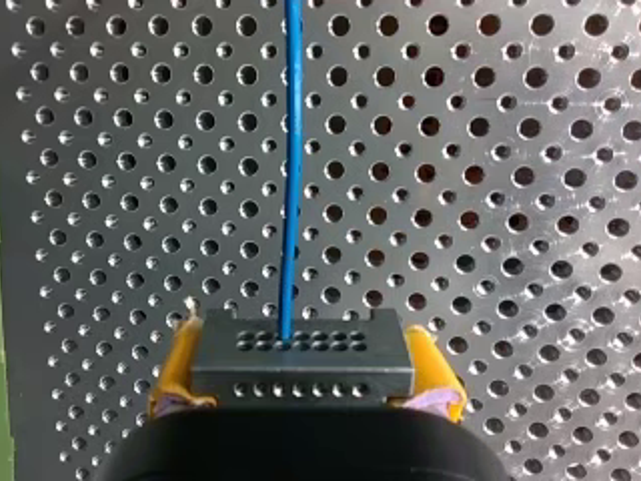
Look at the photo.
Q1. Give the depth of the spot at pixel (265, 55) relative to the camera. [centimeters]
A1. 26.6 cm

Q2. Guess how far the spot at pixel (441, 347) is from the lens. [centimeters]
A2. 28.9 cm

Q3. How much distance separates the camera from the spot at pixel (277, 123)? [centimeters]
A3. 27.1 cm

Q4. What's the camera depth reading for the spot at pixel (191, 219)? [centimeters]
A4. 28.9 cm

Q5. How much distance separates the camera from the spot at pixel (545, 431)? [centimeters]
A5. 29.5 cm

